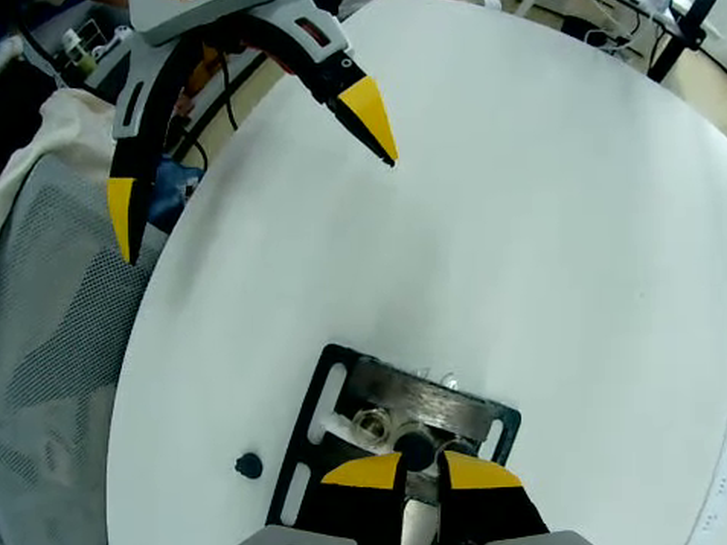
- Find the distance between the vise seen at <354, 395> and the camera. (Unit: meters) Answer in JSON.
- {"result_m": 0.157}
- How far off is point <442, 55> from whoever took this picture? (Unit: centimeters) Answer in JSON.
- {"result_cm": 29.8}
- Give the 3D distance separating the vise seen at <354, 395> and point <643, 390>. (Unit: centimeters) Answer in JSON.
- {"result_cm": 22.3}
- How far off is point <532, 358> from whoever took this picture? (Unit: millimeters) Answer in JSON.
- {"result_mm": 191}
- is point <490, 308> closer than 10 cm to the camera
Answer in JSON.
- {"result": false}
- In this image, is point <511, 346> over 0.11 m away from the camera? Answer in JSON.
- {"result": true}
